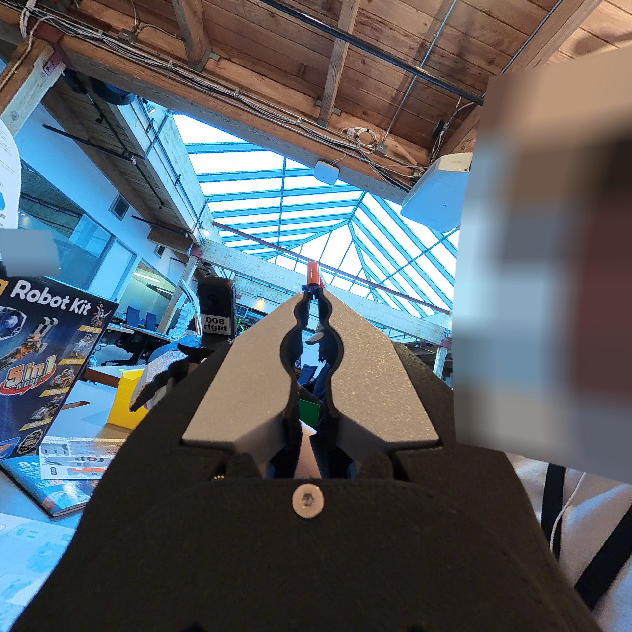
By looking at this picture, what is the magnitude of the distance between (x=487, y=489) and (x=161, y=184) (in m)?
5.634

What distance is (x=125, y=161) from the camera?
4551 millimetres

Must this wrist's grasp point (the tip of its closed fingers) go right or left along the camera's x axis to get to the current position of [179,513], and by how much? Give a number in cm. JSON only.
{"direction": "left", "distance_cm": 2.4}

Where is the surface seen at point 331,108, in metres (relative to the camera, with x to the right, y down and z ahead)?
(0.143, -1.903, 2.428)

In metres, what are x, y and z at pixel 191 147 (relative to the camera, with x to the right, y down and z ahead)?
(-2.209, -2.999, 4.714)

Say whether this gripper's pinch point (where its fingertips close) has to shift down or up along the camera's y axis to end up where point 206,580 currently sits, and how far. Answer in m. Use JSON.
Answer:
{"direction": "down", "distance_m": 0.055}

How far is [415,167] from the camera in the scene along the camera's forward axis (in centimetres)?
256.9

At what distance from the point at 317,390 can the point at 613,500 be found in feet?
5.675

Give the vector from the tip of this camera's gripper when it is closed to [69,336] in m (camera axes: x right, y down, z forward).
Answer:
(-0.314, 0.040, 0.186)

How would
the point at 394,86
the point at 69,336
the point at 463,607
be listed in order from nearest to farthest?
1. the point at 463,607
2. the point at 69,336
3. the point at 394,86

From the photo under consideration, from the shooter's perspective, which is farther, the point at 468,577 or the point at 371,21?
the point at 371,21

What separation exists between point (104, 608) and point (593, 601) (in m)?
0.356

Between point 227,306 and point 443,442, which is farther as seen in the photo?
point 227,306

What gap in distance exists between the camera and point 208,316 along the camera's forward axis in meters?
0.350

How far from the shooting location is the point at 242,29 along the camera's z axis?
7.399 ft

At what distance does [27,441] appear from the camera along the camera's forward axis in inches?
13.39

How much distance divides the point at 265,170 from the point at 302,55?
2.695 m

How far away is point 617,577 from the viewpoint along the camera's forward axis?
20.9 cm

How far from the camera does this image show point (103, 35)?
2.282 meters

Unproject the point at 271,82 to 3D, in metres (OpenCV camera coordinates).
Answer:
(-0.437, -2.270, 2.581)

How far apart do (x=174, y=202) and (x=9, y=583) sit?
19.019 feet

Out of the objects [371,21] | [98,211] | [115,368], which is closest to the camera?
[115,368]

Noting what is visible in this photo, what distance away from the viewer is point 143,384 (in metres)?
0.230

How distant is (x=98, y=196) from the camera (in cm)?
479.0

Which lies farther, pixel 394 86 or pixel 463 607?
pixel 394 86

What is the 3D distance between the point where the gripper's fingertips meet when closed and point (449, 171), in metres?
2.303

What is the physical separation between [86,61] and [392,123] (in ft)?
9.294
